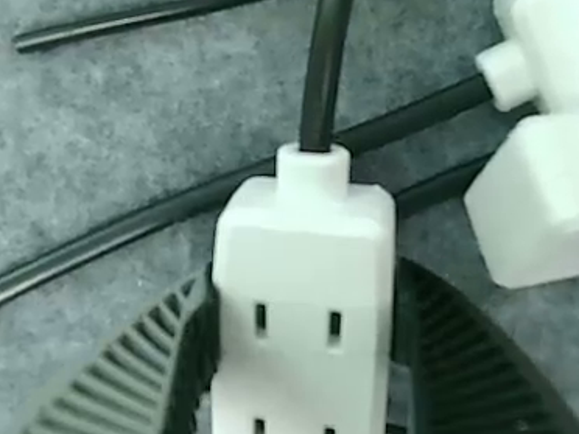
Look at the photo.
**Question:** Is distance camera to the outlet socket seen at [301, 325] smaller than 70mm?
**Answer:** no

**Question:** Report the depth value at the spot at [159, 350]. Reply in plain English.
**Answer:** The z-distance from the camera to the spot at [159, 350] is 101mm.

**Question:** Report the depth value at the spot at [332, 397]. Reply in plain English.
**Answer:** The spot at [332, 397] is at a depth of 116mm.

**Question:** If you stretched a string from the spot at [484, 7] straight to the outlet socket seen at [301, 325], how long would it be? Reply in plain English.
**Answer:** From the spot at [484, 7] to the outlet socket seen at [301, 325] it is 63mm.

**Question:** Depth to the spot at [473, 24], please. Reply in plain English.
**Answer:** From the viewpoint of this photo, the spot at [473, 24] is 120mm away.

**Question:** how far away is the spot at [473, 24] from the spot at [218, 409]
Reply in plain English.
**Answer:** The spot at [473, 24] lies at a distance from the spot at [218, 409] of about 79mm.

